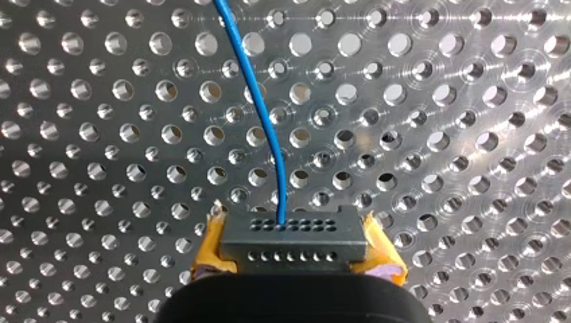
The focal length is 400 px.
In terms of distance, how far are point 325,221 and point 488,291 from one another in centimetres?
12.6

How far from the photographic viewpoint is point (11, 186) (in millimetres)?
211

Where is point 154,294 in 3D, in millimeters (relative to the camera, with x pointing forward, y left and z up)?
(226, 74, -67)

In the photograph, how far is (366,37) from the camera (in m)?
0.165

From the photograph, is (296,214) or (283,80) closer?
(296,214)

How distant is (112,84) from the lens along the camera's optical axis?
0.183m

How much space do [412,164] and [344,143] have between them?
0.107 feet

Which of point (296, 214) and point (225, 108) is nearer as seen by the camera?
point (296, 214)

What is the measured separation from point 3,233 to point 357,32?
0.212 metres

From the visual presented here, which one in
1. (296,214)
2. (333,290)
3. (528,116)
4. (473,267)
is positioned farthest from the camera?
(473,267)

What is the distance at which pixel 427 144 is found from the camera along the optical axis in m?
0.179

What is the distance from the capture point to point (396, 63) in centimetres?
16.8

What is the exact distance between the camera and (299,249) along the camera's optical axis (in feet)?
0.377

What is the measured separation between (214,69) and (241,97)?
1.7 centimetres

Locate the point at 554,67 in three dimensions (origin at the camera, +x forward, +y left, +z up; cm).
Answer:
(16.2, -10.6, 4.2)

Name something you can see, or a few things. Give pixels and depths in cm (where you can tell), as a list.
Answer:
- connector (290, 237): 11.7 cm
- blue cable (261, 115)

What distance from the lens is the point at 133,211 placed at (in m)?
0.207

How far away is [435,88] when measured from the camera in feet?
0.556
